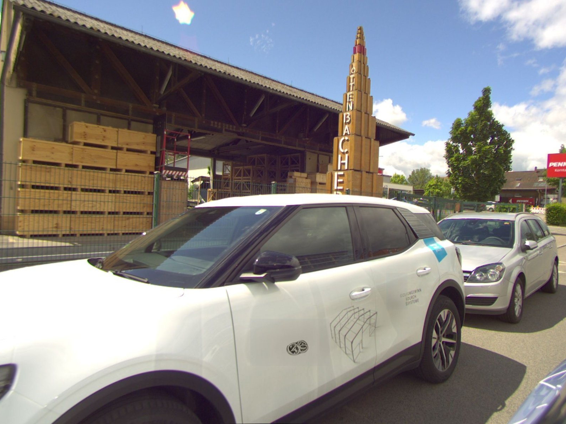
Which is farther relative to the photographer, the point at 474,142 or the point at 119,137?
the point at 474,142

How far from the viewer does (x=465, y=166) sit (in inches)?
906

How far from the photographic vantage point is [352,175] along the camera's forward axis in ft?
32.2

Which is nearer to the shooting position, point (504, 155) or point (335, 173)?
point (335, 173)

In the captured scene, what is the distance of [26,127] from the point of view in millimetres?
10709

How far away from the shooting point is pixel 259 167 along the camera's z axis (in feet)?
80.9

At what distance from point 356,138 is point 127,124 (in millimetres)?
8425

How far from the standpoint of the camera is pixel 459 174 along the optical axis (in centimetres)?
2402

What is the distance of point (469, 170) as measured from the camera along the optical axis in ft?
75.4

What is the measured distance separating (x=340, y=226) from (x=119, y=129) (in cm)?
1133

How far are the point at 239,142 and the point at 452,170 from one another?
48.3 ft

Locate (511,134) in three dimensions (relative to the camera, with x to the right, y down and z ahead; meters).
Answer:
(14.44, -4.74, 22.77)

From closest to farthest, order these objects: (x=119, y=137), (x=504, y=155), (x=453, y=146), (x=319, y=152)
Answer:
(x=119, y=137), (x=319, y=152), (x=504, y=155), (x=453, y=146)

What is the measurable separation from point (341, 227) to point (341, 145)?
7.99m

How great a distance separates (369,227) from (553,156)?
37.2m

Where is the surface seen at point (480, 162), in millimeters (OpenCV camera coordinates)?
(12357, -3007, 22556)

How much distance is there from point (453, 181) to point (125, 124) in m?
21.0

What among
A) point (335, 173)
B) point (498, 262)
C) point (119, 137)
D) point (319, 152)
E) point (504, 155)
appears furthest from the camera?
point (504, 155)

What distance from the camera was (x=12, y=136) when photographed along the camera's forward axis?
10.6 meters

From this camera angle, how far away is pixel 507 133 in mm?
22905

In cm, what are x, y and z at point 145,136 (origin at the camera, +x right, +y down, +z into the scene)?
(-495, -262, 1242)

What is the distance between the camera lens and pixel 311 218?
255 cm

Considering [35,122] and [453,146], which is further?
[453,146]
